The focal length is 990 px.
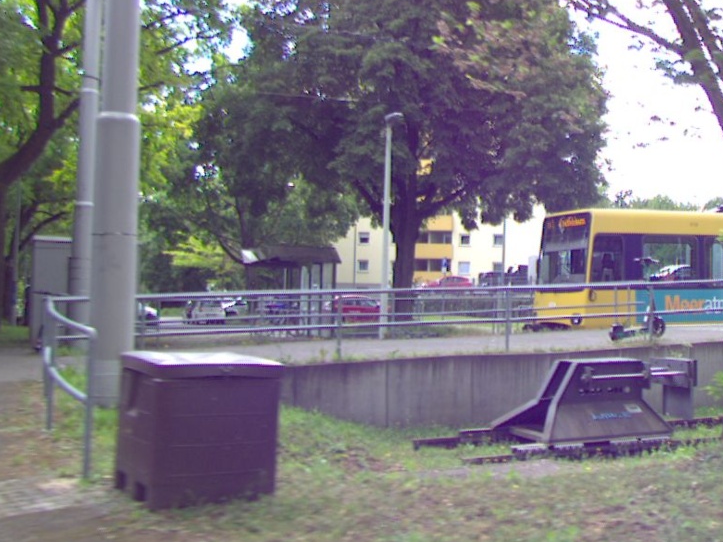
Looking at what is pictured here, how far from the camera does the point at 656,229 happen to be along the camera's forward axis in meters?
21.1

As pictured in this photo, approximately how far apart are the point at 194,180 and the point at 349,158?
1351 inches

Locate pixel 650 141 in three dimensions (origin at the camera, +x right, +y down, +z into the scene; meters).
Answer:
(2.20, -0.95, 7.33)

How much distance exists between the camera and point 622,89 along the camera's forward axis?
6976 mm

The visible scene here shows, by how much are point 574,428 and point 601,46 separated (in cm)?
471

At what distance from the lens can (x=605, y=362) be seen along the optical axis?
11235 mm

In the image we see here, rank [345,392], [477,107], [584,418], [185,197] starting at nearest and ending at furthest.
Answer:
[584,418], [345,392], [477,107], [185,197]

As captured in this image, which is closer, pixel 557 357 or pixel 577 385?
pixel 577 385

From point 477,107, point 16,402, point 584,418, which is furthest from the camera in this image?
point 477,107

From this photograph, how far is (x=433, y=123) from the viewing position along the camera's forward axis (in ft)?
92.9

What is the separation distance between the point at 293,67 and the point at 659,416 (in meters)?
17.9

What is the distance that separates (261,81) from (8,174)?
7.79 metres

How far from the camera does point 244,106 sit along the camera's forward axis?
1224 inches

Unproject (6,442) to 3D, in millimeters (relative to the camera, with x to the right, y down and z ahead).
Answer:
(-2521, 1196, 7654)

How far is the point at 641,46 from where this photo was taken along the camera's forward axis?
6.59 m

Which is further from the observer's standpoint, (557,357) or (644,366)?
(557,357)

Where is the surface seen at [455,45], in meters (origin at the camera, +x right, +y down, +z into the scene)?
(0.75, -1.71, 7.76)

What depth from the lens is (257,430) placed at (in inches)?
389

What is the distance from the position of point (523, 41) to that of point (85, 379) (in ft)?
11.7

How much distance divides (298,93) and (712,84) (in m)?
23.7

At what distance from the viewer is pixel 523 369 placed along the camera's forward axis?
1348 cm

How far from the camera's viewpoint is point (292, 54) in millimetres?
28814

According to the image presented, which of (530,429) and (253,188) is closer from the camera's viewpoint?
(530,429)
